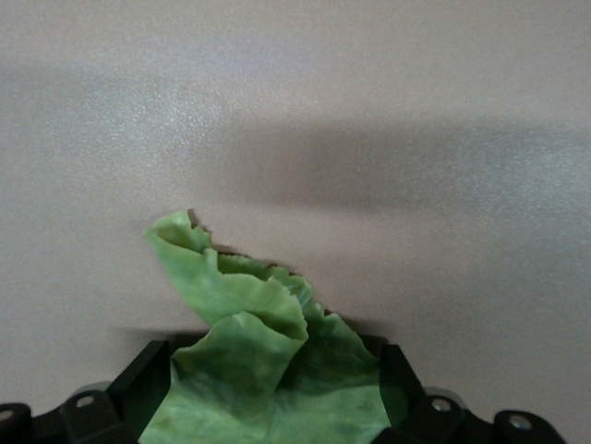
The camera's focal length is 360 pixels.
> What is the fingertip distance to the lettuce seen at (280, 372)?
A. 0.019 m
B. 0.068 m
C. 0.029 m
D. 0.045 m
C.
